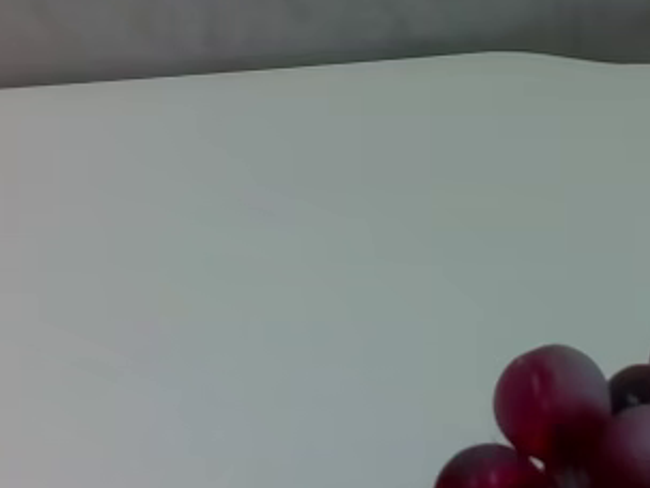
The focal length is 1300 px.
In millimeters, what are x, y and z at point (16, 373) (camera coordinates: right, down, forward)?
(-79, 34, 342)

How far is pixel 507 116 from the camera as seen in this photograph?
1.466 ft

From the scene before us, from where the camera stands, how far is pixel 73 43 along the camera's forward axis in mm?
497

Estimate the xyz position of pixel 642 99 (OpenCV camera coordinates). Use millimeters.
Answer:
(110, -50, 450)

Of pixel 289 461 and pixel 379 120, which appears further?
pixel 379 120

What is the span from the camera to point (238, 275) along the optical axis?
374 millimetres

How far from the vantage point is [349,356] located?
13.13 inches

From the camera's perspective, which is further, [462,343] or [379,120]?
[379,120]

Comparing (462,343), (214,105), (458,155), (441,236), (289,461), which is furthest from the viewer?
(214,105)

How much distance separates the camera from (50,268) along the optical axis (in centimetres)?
38.6

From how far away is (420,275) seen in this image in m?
0.364

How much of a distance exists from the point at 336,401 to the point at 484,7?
223 millimetres

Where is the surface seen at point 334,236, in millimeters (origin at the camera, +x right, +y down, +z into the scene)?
(3, -2, 387)

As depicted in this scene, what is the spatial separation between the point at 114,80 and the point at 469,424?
0.839ft

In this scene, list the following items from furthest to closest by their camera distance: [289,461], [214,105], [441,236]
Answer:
[214,105]
[441,236]
[289,461]

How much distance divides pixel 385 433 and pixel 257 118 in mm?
185

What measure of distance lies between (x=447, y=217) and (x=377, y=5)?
13.0cm

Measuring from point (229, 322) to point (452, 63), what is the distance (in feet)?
0.590

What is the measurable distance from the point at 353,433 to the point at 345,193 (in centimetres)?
12.1

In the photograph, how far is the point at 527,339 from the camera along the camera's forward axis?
332mm

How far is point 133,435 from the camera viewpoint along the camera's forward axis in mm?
314

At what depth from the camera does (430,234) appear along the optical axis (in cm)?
38.3

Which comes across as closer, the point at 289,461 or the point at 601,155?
the point at 289,461
